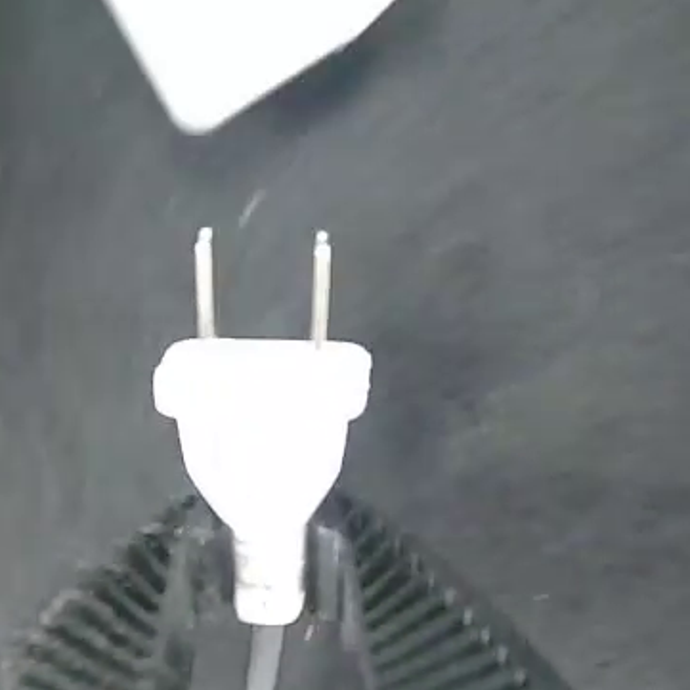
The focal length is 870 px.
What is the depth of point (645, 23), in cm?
12.4
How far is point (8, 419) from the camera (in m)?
0.146
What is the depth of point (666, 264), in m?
0.138
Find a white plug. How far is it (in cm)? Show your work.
Location: (264, 409)
Endpoints: (154, 387), (344, 446)
Span in pixels = sqrt((344 - 154)^2 + (446 - 387)^2) = 199 px
Real span: about 2.5 cm
Distance from the camera = focal length * real span / span in pixels = 870 * 2.5 / 199 = 10.9 cm
